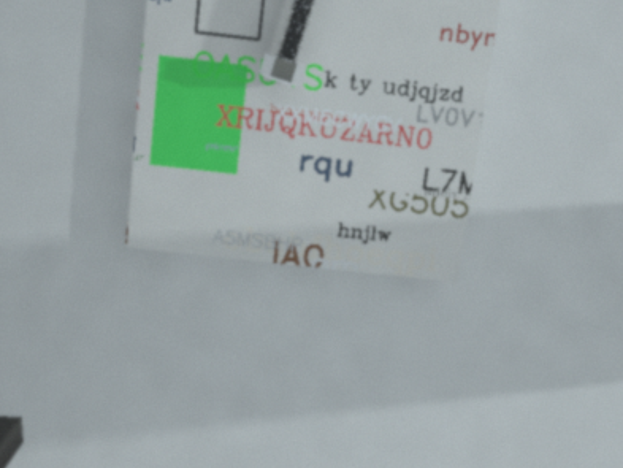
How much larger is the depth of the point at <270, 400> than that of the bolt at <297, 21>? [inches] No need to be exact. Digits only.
2

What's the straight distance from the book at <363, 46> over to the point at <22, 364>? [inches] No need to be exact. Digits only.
8

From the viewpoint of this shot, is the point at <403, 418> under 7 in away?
Nope

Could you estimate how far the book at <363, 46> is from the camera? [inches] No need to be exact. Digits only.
15

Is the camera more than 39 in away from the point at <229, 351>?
Nope

